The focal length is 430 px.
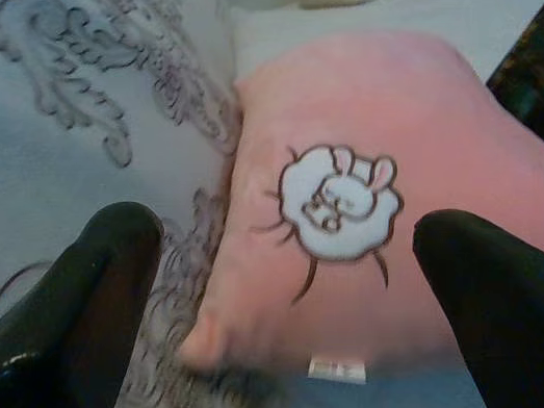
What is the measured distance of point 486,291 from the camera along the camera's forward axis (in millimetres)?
79

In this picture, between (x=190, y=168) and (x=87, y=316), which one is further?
(x=190, y=168)

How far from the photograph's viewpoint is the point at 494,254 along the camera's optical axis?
7.9 centimetres

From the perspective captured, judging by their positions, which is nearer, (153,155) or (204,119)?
(153,155)

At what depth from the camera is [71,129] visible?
0.631 feet

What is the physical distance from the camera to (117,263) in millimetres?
75

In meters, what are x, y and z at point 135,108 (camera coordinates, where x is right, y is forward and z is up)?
(-0.080, 0.245, 0.056)

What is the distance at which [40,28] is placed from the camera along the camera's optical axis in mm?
196

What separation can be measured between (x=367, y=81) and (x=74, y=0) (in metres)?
0.209

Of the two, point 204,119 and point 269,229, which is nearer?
point 269,229

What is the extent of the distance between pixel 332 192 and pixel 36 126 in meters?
0.162

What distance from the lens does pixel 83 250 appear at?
75 millimetres

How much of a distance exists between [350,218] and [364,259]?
0.026 metres

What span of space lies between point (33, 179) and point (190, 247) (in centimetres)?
11.3

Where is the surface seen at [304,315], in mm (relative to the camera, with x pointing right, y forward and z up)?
(18, 236, -62)

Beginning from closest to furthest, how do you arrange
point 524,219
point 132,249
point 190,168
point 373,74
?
point 132,249 < point 524,219 < point 190,168 < point 373,74

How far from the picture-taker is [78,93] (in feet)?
0.671

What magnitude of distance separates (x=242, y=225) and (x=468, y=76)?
8.86 inches

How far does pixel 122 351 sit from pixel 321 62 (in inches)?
13.10

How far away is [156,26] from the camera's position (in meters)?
0.316

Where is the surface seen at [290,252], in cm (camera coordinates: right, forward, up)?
(1.1, 24.6, -2.8)

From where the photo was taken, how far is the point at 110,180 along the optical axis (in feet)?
0.677

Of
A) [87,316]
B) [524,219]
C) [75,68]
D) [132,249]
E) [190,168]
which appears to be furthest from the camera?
[190,168]
